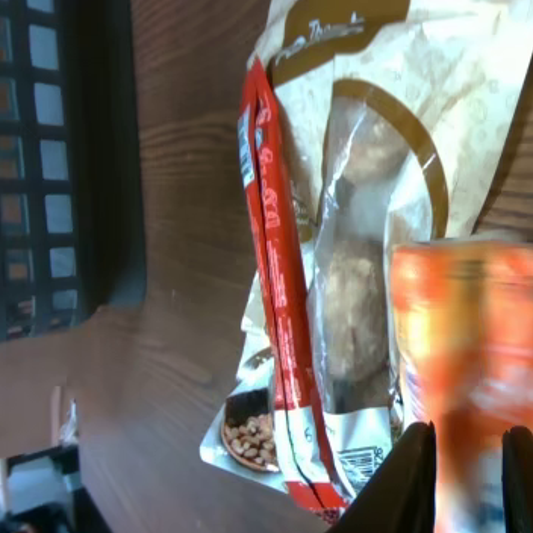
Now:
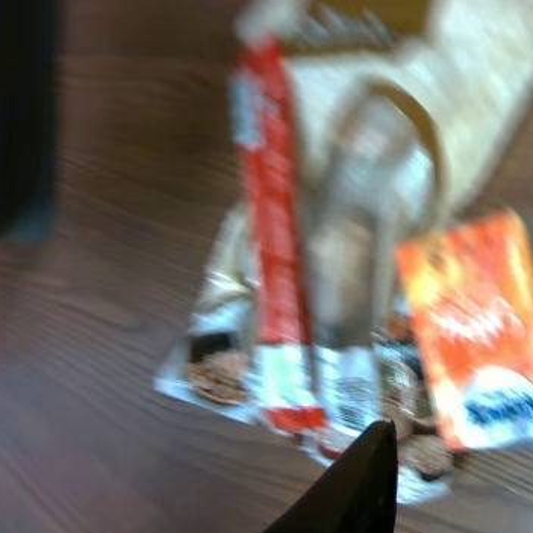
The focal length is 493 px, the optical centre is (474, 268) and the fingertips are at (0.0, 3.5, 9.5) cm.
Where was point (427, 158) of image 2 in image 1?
[420, 165]
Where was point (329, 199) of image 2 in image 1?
[324, 230]
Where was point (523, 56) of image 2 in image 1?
[515, 18]
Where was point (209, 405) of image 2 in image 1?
[249, 474]
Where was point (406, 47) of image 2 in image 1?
[380, 40]
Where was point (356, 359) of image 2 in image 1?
[365, 425]
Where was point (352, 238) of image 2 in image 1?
[351, 274]
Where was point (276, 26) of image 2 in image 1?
[267, 53]
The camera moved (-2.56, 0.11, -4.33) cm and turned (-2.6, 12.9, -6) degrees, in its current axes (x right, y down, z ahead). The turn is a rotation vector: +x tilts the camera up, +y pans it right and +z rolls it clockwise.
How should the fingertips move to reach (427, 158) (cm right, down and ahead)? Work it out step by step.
In image 1: (420, 165)
Lens distortion: small
Without the rotation = (420, 165) rotated by (2.6, -12.9, 6) degrees = (315, 124)
Parallax in x = 315 − 427 = -112 px
Pixels from centre = 315 − 474 = -159 px
Depth = (focal length × move right − pixels from centre × move ahead) ÷ parallax = (493 × (-2.56) − (-159) × (-4.33)) ÷ (-112) = (-1262.08 − 688.47) ÷ (-112) = -1950.55 ÷ (-112) = 17.4 cm
Right of the camera = (x − centre x) × depth ÷ focal length = (427 − 474) × 17.4 ÷ 493 = -1.7 cm
Down from the camera = (y − centre y) × depth ÷ focal length = (158 − 268) × 17.4 ÷ 493 = -3.9 cm
From the fingertips = (right, down, depth) − fingertips = (-1.7, -3.9, 17.4) − (0.0, 3.5, 9.5) = (-1.7, -7.4, 7.9) cm
Would the fingertips close on that exact spot? no
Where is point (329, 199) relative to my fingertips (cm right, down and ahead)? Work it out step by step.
In image 1: (324, 230)
Lens distortion: small
Without the rotation = (324, 230) rotated by (2.6, -12.9, 6) degrees = (197, 179)
Parallax in x = 197 − 329 = -132 px
Pixels from centre = 197 − 474 = -277 px
Depth = (focal length × move right − pixels from centre × move ahead) ÷ parallax = (493 × (-2.56) − (-277) × (-4.33)) ÷ (-132) = (-1262.08 − 1199.41) ÷ (-132) = -2461.49 ÷ (-132) = 18.6 cm
Right of the camera = (x − centre x) × depth ÷ focal length = (329 − 474) × 18.6 ÷ 493 = -5.5 cm
Down from the camera = (y − centre y) × depth ÷ focal length = (199 − 268) × 18.6 ÷ 493 = -2.6 cm
From the fingertips = (right, down, depth) − fingertips = (-5.5, -2.6, 18.6) − (0.0, 3.5, 9.5) = (-5.5, -6.1, 9.1) cm
Would the fingertips close on that exact spot? no
